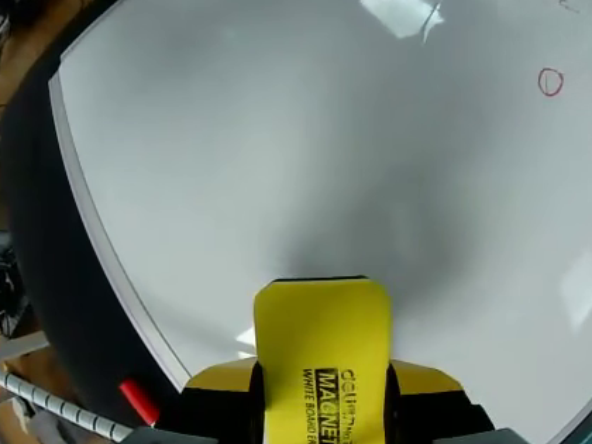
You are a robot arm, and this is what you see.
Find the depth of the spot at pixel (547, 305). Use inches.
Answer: 5.5
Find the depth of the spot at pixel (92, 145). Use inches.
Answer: 7.4
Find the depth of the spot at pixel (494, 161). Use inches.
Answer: 6.0
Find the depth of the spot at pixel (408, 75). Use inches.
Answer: 6.4
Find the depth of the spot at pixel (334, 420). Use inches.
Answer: 3.3
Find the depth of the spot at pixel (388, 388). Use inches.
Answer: 3.3
